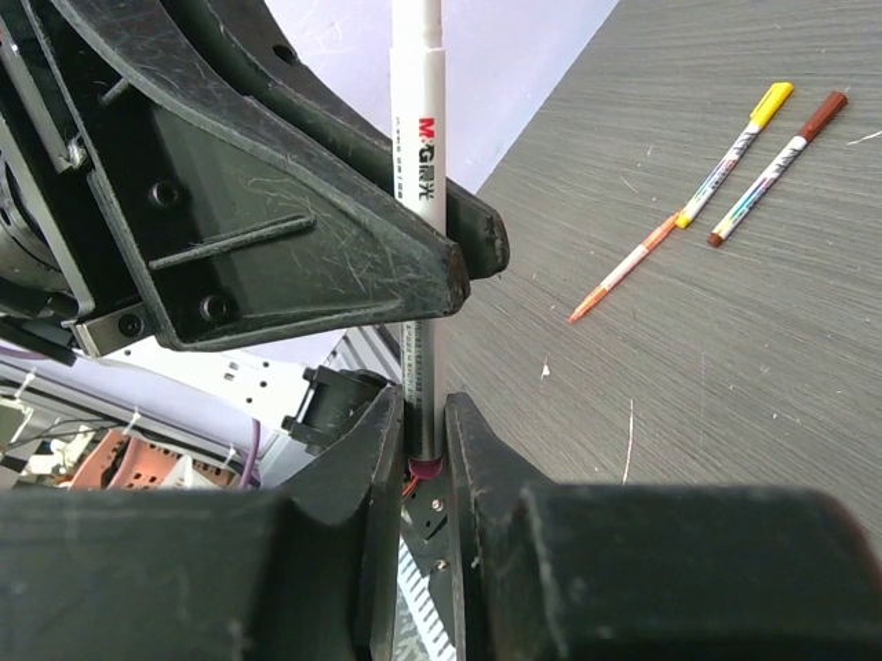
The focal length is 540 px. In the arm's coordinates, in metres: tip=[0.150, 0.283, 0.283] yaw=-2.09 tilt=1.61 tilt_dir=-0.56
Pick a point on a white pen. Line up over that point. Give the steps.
White pen: pixel (418, 75)
Going straight down, the gripper lands at: (425, 401)
Error right in the picture ≈ 0.059 m
Error up in the picture ≈ 0.010 m
Picture right, in the arm's axes = (cos(yaw), sin(yaw)) = (cos(-2.09), sin(-2.09)) = (-0.496, -0.868)
Picture up, in the arm's axes = (-sin(yaw), cos(yaw)) = (0.868, -0.496)
Move = error right × picture right + error up × picture up = 0.059 × (-0.496, -0.868) + 0.010 × (0.868, -0.496) = (-0.021, -0.056) m
Goal = tip + move = (0.150, 0.283) + (-0.021, -0.056) = (0.129, 0.227) m
Distance to move = √((-0.021)² + (-0.056)²) = 0.060 m
Lined up already (within 0.02 m)? 0.060 ≥ 0.02, so no
